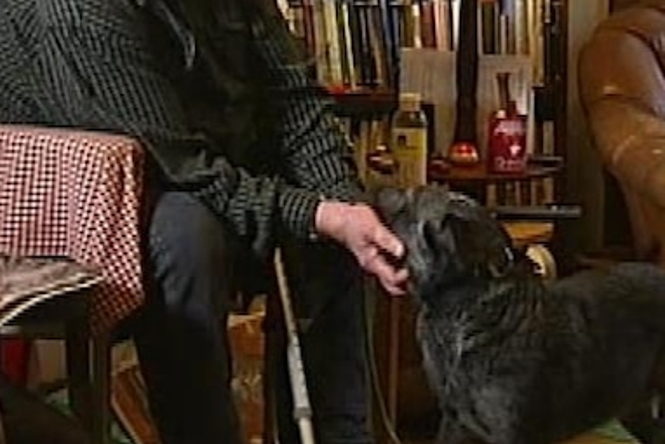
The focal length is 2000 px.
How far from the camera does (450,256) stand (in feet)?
9.47

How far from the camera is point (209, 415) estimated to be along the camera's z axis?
9.43 feet

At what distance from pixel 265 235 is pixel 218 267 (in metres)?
0.12

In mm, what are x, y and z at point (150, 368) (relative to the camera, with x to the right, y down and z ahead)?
(-260, 210, 2890)

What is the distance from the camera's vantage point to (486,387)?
2.94 metres

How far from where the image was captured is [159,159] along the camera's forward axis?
2.88 metres

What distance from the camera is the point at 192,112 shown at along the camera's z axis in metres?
3.07

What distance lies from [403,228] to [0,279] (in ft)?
1.91

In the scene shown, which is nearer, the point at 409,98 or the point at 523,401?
the point at 523,401

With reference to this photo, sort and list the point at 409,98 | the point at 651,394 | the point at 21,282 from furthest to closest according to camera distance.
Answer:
the point at 409,98 → the point at 651,394 → the point at 21,282

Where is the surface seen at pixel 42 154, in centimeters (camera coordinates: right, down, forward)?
(-40, -9, 279)

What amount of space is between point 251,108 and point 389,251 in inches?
17.4

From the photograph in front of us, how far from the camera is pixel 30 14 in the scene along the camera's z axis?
302 cm

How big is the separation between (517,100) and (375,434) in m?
0.94

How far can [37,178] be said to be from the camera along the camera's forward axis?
2795 mm

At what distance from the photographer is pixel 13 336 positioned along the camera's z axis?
273 cm

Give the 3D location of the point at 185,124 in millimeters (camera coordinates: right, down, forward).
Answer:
(-217, -144, 2978)

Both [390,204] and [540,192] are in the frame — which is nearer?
[390,204]

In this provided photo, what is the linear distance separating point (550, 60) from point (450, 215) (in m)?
1.45

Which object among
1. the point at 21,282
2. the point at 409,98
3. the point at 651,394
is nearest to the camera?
the point at 21,282

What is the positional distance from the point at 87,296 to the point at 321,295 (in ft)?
1.67

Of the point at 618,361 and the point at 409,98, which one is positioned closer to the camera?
the point at 618,361

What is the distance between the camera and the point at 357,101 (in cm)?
414
